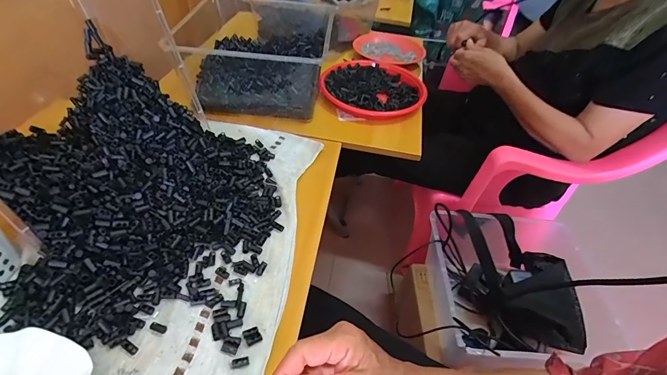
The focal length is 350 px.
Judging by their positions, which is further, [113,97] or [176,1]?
[176,1]

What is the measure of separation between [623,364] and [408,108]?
0.537 meters

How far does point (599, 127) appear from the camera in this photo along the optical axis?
2.215ft

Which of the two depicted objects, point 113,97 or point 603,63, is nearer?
point 113,97

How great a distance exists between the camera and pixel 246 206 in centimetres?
53.0

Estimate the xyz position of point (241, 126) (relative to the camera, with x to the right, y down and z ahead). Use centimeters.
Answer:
(-17.8, -11.8, 67.7)

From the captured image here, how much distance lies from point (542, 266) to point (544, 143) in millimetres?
279

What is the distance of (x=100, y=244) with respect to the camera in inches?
17.11

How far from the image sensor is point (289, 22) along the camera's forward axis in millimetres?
964

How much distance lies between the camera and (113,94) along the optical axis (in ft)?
1.753

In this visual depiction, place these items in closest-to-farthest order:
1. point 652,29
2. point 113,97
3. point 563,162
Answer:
point 113,97 < point 652,29 < point 563,162

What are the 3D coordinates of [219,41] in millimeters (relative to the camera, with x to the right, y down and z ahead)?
(-270, -344, 825)

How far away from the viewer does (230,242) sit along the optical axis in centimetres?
48.9

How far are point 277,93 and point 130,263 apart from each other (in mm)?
392

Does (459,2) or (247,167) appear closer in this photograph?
(247,167)

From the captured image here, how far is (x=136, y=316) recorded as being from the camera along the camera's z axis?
411 mm

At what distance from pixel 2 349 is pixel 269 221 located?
0.316m

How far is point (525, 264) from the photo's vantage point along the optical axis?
80.5 centimetres

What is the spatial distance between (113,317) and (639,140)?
3.025 feet

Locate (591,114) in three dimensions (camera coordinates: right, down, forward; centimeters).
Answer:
(50.2, -14.2, 68.1)

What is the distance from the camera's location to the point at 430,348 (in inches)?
27.17

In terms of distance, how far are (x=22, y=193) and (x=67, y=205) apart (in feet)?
0.147

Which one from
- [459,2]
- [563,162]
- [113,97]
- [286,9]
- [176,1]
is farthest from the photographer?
[459,2]
